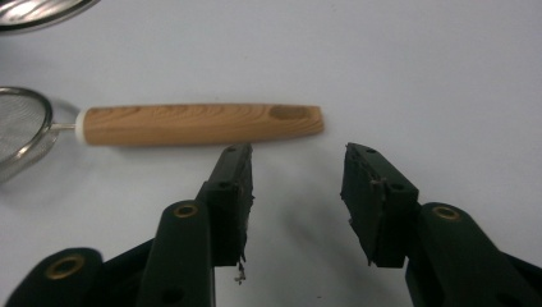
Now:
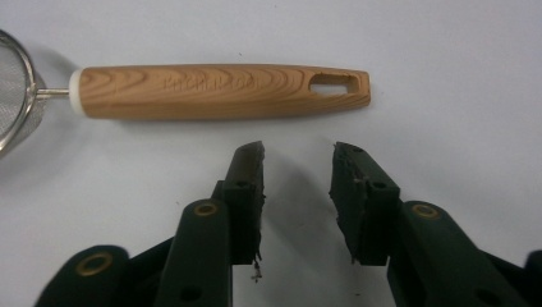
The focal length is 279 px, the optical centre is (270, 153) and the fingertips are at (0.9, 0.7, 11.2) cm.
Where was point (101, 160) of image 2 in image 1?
[102, 182]
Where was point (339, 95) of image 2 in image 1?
[296, 119]
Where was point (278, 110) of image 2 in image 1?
[246, 134]
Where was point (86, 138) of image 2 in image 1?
[89, 165]
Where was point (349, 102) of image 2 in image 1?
[305, 127]
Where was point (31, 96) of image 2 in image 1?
[45, 128]
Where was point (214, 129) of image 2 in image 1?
[196, 152]
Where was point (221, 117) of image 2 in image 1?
[200, 140]
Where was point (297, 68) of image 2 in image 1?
[261, 104]
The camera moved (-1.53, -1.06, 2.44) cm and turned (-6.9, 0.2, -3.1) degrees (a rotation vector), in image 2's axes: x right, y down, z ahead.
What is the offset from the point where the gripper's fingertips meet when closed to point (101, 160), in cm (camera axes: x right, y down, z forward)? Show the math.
Same point in image 1: (102, 182)
Lens distortion: small
With the camera's turn undone = (102, 182) rotated by (6.9, -0.2, 3.1) degrees = (101, 139)
Shift in y = 139 - 160 = -21 px
Pixels from centre = 139 - 153 = -14 px
Depth = (focal length · move down - pixels from centre · move ahead) / shift = (279 · (-1.06) - (-14) · 2.44) / (-21) = (-295.74 - (-34.16)) / (-21) = -261.58 / (-21) = 12.5 cm
Right of the camera = (x - centre x) · depth / focal length = (101 - 270) · 12.5 / 279 = -7.6 cm
Down from the camera = (y - centre y) · depth / focal length = (160 - 153) · 12.5 / 279 = 0.3 cm
From the fingertips = (right, down, depth) - fingertips = (-7.6, 0.3, 12.5) - (0.9, 0.7, 11.2) = (-8.5, -0.4, 1.3) cm
Between the fingers? no
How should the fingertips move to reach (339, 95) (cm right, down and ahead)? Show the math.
Same point in image 1: (296, 119)
Lens distortion: small
With the camera's turn undone = (296, 119) rotated by (6.9, -0.2, 3.1) degrees = (298, 86)
Shift in x = 298 - 339 = -41 px
Pixels from centre = 298 - 270 = 28 px
Depth = (focal length · move right - pixels from centre · move ahead) / shift = (279 · (-1.53) - 28 · 2.44) / (-41) = (-426.87 - 68.32) / (-41) = -495.19 / (-41) = 12.1 cm
Right of the camera = (x - centre x) · depth / focal length = (339 - 270) · 12.1 / 279 = 3.0 cm
Down from the camera = (y - centre y) · depth / focal length = (95 - 153) · 12.1 / 279 = -2.5 cm
From the fingertips = (right, down, depth) - fingertips = (3.0, -2.5, 12.1) - (0.9, 0.7, 11.2) = (2.1, -3.2, 0.9) cm
Between the fingers? no
